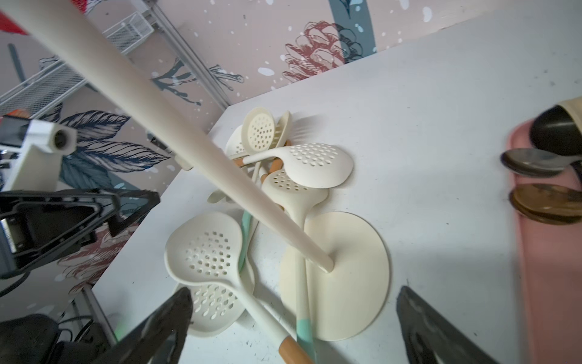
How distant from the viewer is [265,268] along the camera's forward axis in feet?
0.978

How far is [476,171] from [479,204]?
4.0 centimetres

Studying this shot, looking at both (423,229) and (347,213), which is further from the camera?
(347,213)

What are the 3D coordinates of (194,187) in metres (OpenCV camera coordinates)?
(-0.277, 0.020, 0.581)

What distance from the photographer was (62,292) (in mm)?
546

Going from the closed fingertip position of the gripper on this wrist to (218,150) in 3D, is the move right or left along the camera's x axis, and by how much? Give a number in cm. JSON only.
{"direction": "left", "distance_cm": 4.7}

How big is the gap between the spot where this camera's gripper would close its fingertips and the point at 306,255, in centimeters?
11.8

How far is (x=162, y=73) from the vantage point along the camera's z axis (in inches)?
28.66

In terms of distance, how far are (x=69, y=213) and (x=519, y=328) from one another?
387 mm

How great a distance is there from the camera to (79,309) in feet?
1.678

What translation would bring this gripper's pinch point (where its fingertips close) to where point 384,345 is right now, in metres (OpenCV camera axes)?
(0.083, 0.091, 0.091)

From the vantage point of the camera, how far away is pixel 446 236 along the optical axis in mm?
209

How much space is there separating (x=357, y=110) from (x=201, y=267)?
0.373 meters

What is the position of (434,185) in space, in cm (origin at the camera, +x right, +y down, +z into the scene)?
(17.1, 0.7, 24.5)

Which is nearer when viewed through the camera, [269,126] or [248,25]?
[269,126]

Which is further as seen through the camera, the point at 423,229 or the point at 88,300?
the point at 88,300

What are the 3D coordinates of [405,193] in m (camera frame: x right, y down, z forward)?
(0.143, 0.017, 0.257)

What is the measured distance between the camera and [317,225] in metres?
0.297

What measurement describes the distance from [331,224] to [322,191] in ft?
0.161

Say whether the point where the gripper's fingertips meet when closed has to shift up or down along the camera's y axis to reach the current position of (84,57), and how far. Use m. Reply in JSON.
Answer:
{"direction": "up", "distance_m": 0.096}

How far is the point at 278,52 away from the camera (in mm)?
652

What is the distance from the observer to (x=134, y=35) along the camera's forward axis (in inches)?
24.20

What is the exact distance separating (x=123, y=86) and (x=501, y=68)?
1.440 ft

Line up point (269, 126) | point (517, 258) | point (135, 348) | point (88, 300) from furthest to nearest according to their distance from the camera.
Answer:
point (88, 300) → point (269, 126) → point (517, 258) → point (135, 348)

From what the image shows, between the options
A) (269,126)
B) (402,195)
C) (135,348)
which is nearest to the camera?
(135,348)

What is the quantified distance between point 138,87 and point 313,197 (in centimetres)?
23.3

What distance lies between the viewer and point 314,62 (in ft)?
2.067
